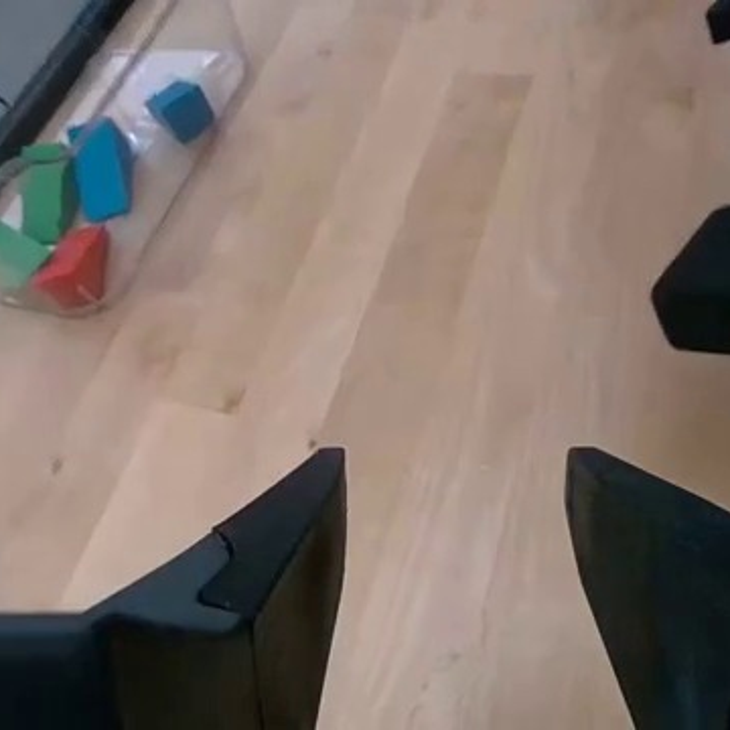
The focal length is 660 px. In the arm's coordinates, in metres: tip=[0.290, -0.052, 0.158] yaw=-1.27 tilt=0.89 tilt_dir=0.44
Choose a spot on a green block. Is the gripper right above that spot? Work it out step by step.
Green block: pixel (3, 252)
Where the gripper would land: (489, 638)
Offset right in the picture ≈ -0.264 m
Offset up in the picture ≈ 0.212 m
Picture right, in the arm's axes = (cos(yaw), sin(yaw)) = (cos(-1.27), sin(-1.27)) = (0.296, -0.955)
Picture up, in the arm's axes = (-sin(yaw), cos(yaw)) = (0.955, 0.296)
Move = offset right × picture right + offset up × picture up = -0.264 × (0.296, -0.955) + 0.212 × (0.955, 0.296) = (0.124, 0.315) m
New position = tip + move = (0.290, -0.052) + (0.124, 0.315) = (0.414, 0.263) m
Distance to move = √(0.124² + 0.315²) = 0.339 m
Lined up (within 0.02 m)? 0.339 ≥ 0.02, so no
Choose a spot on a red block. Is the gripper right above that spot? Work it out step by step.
Red block: pixel (69, 276)
Where the gripper would land: (489, 638)
Offset right in the picture ≈ -0.217 m
Offset up in the picture ≈ 0.190 m
Picture right, in the arm's axes = (cos(yaw), sin(yaw)) = (cos(-1.27), sin(-1.27)) = (0.296, -0.955)
Picture up, in the arm's axes = (-sin(yaw), cos(yaw)) = (0.955, 0.296)
Move = offset right × picture right + offset up × picture up = -0.217 × (0.296, -0.955) + 0.190 × (0.955, 0.296) = (0.117, 0.263) m
New position = tip + move = (0.290, -0.052) + (0.117, 0.263) = (0.407, 0.211) m
Distance to move = √(0.117² + 0.263²) = 0.288 m
Lined up (within 0.02 m)? 0.288 ≥ 0.02, so no
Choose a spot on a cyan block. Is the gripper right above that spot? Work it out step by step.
Cyan block: pixel (177, 104)
Where the gripper would land: (489, 638)
Offset right in the picture ≈ -0.177 m
Offset up in the picture ≈ 0.325 m
Picture right, in the arm's axes = (cos(yaw), sin(yaw)) = (cos(-1.27), sin(-1.27)) = (0.296, -0.955)
Picture up, in the arm's axes = (-sin(yaw), cos(yaw)) = (0.955, 0.296)
Move = offset right × picture right + offset up × picture up = -0.177 × (0.296, -0.955) + 0.325 × (0.955, 0.296) = (0.258, 0.265) m
New position = tip + move = (0.290, -0.052) + (0.258, 0.265) = (0.548, 0.213) m
Distance to move = √(0.258² + 0.265²) = 0.370 m
Lined up (within 0.02 m)? 0.370 ≥ 0.02, so no
